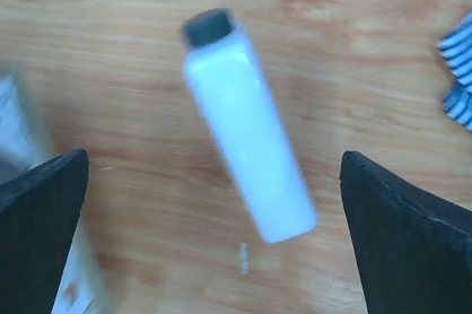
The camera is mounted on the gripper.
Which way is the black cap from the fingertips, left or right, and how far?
0.4 inches left
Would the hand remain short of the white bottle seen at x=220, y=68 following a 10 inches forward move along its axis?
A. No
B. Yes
A
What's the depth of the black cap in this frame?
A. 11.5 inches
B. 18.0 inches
A
